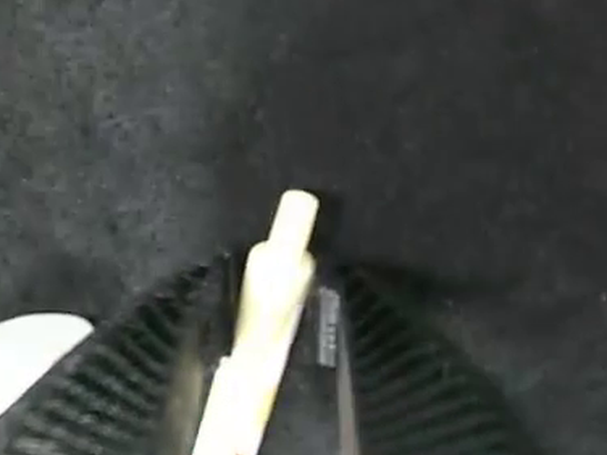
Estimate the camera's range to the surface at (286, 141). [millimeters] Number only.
114

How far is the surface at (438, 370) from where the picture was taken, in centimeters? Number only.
10.0

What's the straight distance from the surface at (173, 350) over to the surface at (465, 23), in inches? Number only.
2.4

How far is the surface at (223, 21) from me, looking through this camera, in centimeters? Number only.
10.9

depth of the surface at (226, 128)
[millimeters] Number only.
115

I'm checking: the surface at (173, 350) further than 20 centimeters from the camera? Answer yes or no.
no

